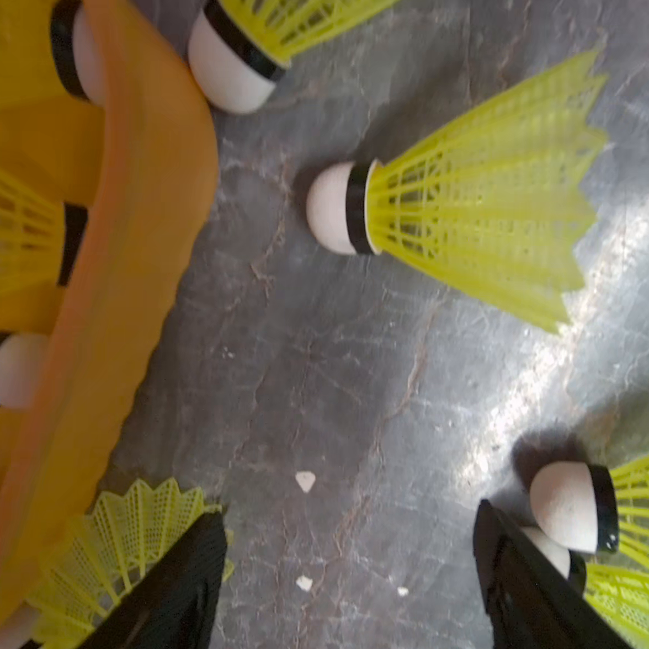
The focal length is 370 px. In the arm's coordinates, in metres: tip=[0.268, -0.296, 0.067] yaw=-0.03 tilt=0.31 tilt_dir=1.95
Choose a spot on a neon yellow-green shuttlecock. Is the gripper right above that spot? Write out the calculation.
Neon yellow-green shuttlecock: at (132, 526)
Spot straight below the gripper: (368, 426)
Gap right in the image: about -0.101 m
Gap up in the image: about -0.046 m
Image right, in the arm's axes = (cos(yaw), sin(yaw)) = (cos(-0.03), sin(-0.03)) = (1.000, -0.030)
Image up, in the arm's axes = (-sin(yaw), cos(yaw)) = (0.030, 1.000)
Move = gap right * image right + gap up * image up = -0.101 * (1.000, -0.030) + (-0.046) * (0.030, 1.000) = (-0.102, -0.043) m
New position = tip + move = (0.268, -0.296) + (-0.102, -0.043) = (0.166, -0.339) m
Length of the move = sqrt((-0.102)^2 + (-0.043)^2) = 0.111 m
Lined up (within 0.02 m)? 0.111 >= 0.02, so no
